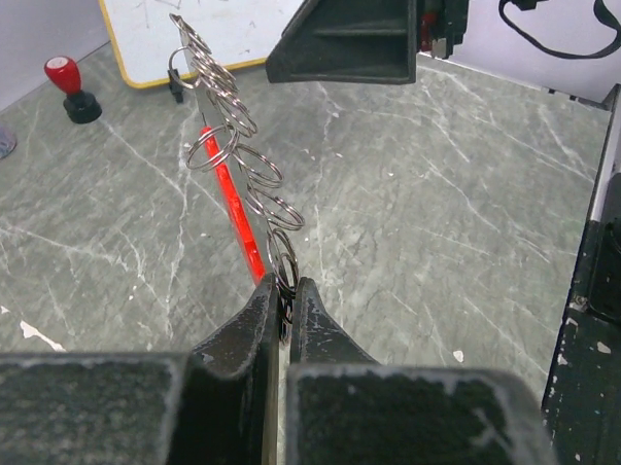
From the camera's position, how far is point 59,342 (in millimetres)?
353

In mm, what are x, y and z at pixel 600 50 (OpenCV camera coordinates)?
(397, -249, 552)

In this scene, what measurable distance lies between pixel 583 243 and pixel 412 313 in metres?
0.207

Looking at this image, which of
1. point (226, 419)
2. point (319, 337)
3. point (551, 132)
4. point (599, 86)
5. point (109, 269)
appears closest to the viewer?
point (226, 419)

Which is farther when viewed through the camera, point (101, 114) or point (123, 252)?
point (101, 114)

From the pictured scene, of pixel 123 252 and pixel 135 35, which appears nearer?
pixel 123 252

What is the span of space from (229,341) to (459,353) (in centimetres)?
31.4

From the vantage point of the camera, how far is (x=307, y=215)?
17.20 inches

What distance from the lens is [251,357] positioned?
0.073 metres

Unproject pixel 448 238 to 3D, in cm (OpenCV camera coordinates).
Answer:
(14.4, 0.6, 42.0)

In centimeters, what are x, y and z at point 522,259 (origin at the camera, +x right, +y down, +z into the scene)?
(21.5, 2.8, 40.6)

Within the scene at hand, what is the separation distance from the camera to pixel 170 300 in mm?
378

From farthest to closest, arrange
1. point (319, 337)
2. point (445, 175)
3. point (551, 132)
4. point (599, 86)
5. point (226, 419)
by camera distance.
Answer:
point (599, 86) → point (551, 132) → point (445, 175) → point (319, 337) → point (226, 419)

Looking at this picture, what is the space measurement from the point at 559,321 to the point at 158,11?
596 millimetres

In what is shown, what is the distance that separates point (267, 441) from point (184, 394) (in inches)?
1.67

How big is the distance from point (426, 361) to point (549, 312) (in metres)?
0.131

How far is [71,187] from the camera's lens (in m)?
0.458

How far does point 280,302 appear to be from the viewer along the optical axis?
0.369 ft

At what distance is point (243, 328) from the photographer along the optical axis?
94 millimetres

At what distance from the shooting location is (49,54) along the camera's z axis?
58.9 centimetres

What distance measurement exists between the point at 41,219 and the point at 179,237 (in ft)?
0.514

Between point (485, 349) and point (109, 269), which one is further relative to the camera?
point (109, 269)

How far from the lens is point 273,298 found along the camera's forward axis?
0.382 feet
